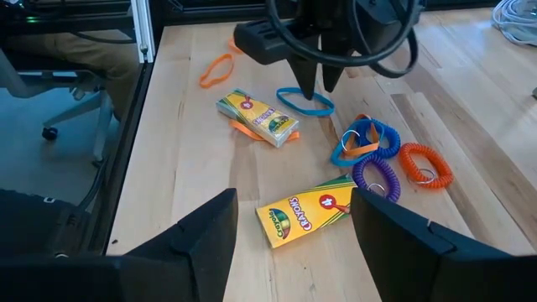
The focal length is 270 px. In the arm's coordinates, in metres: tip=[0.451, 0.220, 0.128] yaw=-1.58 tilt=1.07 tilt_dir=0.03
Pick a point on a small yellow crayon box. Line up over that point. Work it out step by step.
Small yellow crayon box: pixel (303, 213)
Going straight down, the gripper lands at: (299, 285)
Error right in the image ≈ 0.005 m
Error up in the image ≈ 0.055 m
Image right, in the arm's axes = (cos(yaw), sin(yaw)) = (cos(-1.58), sin(-1.58)) = (-0.009, -1.000)
Image up, in the arm's axes = (-sin(yaw), cos(yaw)) = (1.000, -0.009)
Move = error right × image right + error up × image up = 0.005 × (-0.009, -1.000) + 0.055 × (1.000, -0.009) = (0.055, -0.005) m
Target = tip + move = (0.451, 0.220) + (0.055, -0.005) = (0.506, 0.215) m
Distance to move = √(0.055² + (-0.005)²) = 0.055 m
Lined up before the move (within 0.02 m)? 0.055 ≥ 0.02, so no
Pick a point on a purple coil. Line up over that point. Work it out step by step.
Purple coil: pixel (388, 174)
Going straight down, the gripper lands at: (299, 285)
Error right in the image ≈ 0.093 m
Error up in the image ≈ 0.101 m
Image right, in the arm's axes = (cos(yaw), sin(yaw)) = (cos(-1.58), sin(-1.58)) = (-0.009, -1.000)
Image up, in the arm's axes = (-sin(yaw), cos(yaw)) = (1.000, -0.009)
Move = error right × image right + error up × image up = 0.093 × (-0.009, -1.000) + 0.101 × (1.000, -0.009) = (0.100, -0.094) m
Target = tip + move = (0.451, 0.220) + (0.100, -0.094) = (0.551, 0.126) m
Distance to move = √(0.100² + (-0.094)²) = 0.137 m
Lined up before the move (within 0.02 m)? 0.137 ≥ 0.02, so no
